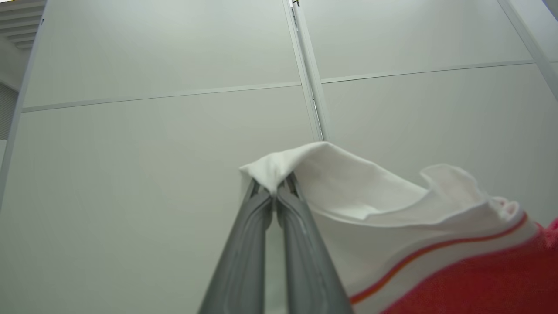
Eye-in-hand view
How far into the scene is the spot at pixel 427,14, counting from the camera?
Around 0.768 meters

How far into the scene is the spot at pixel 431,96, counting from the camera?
Around 0.671 meters

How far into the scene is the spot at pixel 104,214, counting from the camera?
Around 0.481 meters

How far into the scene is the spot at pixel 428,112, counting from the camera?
Around 0.655 meters

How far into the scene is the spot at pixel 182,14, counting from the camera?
Around 0.684 meters

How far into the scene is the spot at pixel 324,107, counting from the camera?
Around 0.627 meters

